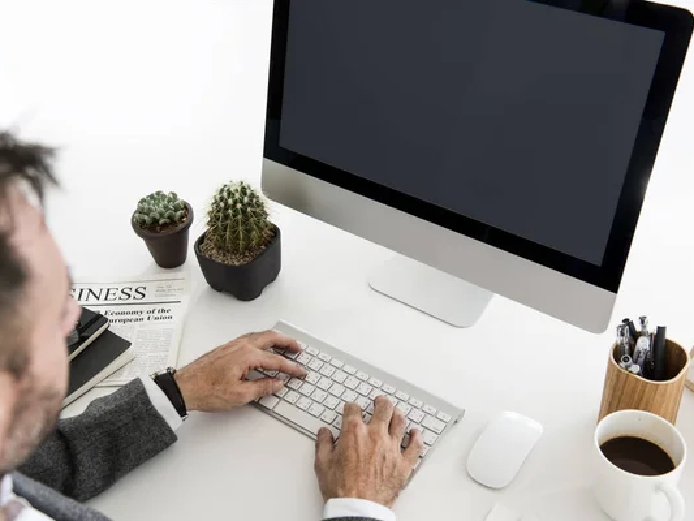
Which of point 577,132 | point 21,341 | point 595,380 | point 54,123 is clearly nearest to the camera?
point 21,341

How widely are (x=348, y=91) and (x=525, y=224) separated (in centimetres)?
31

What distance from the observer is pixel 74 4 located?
6.65 feet

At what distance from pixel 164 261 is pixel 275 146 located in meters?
0.28

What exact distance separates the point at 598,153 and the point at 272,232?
52cm

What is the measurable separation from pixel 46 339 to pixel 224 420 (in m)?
0.44

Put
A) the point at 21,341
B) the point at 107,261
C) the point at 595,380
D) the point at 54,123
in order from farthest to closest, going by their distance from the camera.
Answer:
the point at 54,123, the point at 107,261, the point at 595,380, the point at 21,341

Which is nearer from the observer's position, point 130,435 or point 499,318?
point 130,435

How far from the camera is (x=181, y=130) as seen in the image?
164 cm

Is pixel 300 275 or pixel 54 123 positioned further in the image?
pixel 54 123

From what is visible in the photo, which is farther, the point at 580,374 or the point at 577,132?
the point at 580,374

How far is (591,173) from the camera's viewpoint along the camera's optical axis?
0.93 m

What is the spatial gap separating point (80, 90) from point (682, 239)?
1.37m

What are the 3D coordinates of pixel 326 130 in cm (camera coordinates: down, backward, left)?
(-19, -113, 3)

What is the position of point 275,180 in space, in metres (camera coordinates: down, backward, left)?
(-0.13, -1.23, 0.12)

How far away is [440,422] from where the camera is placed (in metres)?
1.02

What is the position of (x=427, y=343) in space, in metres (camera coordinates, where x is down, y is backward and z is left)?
(0.13, -1.16, -0.12)

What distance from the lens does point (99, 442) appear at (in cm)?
96

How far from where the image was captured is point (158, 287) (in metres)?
1.26

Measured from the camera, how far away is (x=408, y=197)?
1.10 m

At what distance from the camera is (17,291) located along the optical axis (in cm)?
57

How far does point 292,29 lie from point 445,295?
478 mm

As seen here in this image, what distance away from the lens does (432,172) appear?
1.06 m
